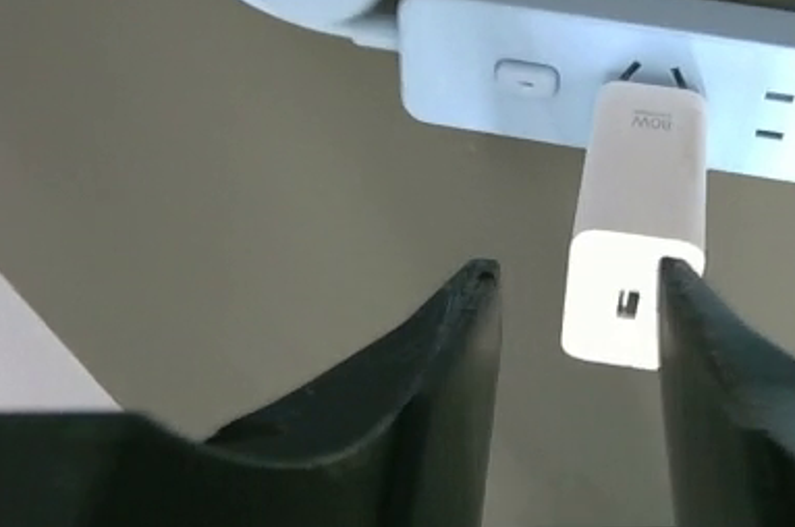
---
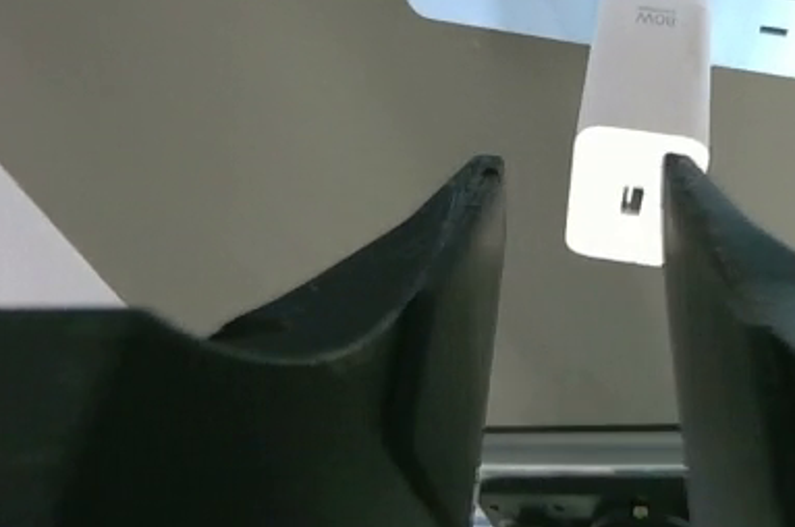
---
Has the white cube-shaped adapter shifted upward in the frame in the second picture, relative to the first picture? Yes.
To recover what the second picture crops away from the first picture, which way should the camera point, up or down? Up.
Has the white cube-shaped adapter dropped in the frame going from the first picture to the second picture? No.
